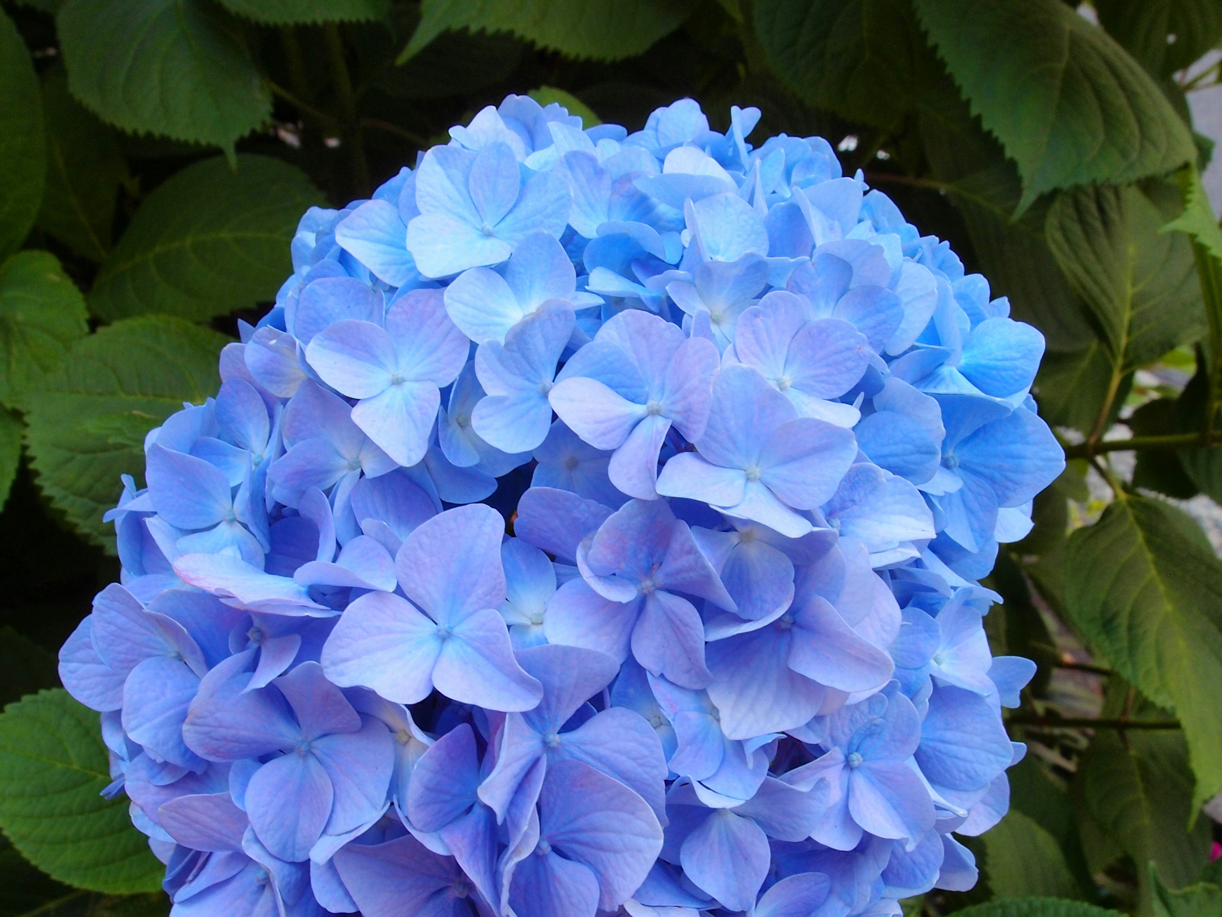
(1) Please report the distance between the lens and the plant stem at pixel (x=1095, y=723). Measure in cm.
Solution: 37
